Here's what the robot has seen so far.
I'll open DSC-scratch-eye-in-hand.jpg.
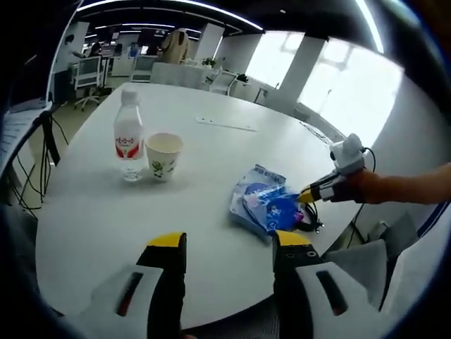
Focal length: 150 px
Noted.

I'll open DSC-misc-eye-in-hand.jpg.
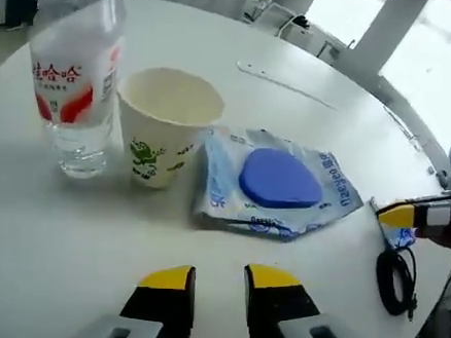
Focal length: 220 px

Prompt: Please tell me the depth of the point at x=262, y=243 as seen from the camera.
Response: 18.6 centimetres

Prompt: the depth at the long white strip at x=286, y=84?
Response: 46.5 centimetres

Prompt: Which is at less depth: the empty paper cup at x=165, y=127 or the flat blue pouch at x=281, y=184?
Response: the empty paper cup

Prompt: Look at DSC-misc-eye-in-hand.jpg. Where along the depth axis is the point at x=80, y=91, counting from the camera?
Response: 9.3 centimetres

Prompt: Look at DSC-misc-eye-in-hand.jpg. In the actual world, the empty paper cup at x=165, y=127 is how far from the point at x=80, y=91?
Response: 5.5 centimetres

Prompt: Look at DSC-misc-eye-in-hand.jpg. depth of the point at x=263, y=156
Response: 23.7 centimetres

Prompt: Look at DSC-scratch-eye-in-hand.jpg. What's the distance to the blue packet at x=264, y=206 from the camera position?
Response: 28.6 centimetres

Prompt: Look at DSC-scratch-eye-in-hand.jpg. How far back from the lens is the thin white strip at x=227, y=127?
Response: 60.4 centimetres

